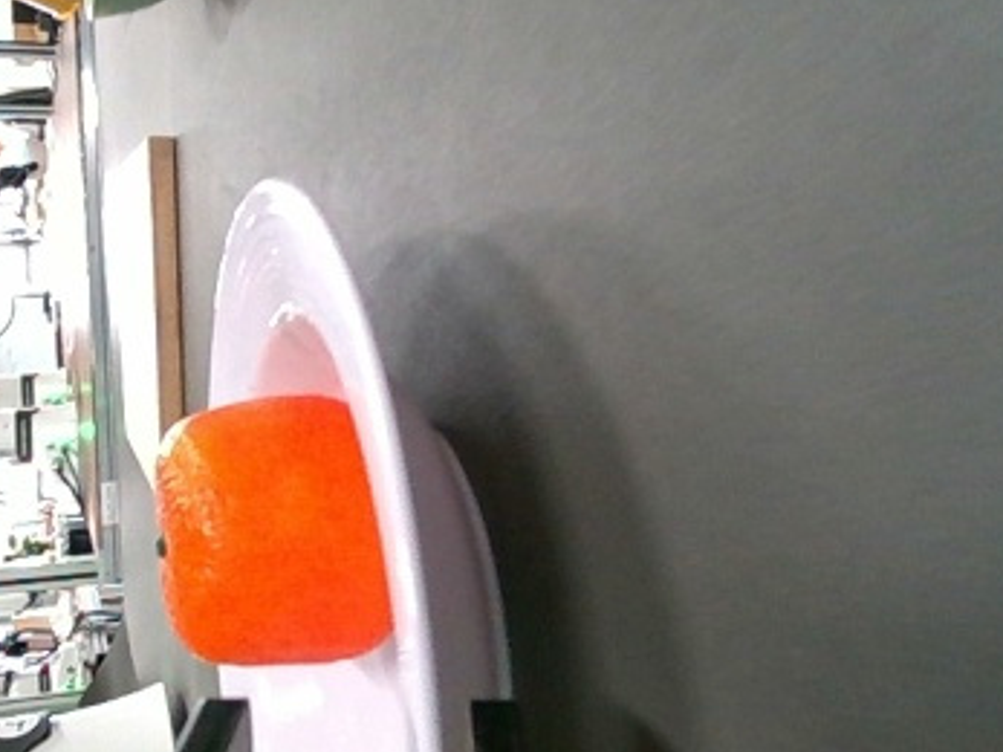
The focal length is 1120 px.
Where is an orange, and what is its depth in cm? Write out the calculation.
Location: (270, 548)
Edges: (248, 400), (286, 661)
Span in pixels = √((286 - 248)² + (661 - 400)²) = 264 px
Real span ≈ 5.4 cm
Distance from the camera = focal length · real span / span in pixels = 1120 · 5.4 / 264 = 22.9 cm
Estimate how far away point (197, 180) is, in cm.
59.6
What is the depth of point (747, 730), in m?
0.146
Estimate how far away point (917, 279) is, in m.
0.114
